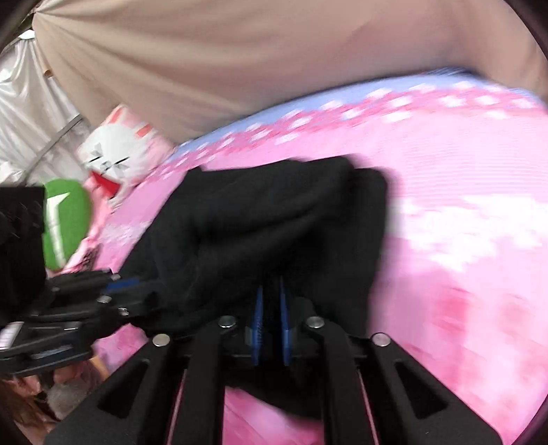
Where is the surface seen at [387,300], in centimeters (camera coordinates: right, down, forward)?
(7.9, 5.4, 12.7)

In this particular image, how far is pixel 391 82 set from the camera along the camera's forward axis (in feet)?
1.09

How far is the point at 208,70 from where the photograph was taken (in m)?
0.41

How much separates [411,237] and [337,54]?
0.39 m

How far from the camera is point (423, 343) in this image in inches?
3.72

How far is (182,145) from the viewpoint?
0.75 m

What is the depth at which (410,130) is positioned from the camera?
0.23 meters

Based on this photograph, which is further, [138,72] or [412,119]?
[138,72]

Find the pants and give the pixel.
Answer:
(274, 221)

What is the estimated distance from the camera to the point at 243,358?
0.213 ft

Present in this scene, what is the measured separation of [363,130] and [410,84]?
0.651ft

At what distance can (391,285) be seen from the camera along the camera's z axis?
132 mm

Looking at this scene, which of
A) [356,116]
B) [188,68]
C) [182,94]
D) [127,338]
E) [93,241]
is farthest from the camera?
[93,241]

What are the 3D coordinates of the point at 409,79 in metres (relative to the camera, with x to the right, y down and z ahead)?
(0.283, -0.298, 0.307)

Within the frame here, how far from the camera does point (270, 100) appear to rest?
494 millimetres

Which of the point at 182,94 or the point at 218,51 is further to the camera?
the point at 182,94

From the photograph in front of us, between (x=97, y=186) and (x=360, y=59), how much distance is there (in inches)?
38.54

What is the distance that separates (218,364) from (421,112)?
0.37 meters
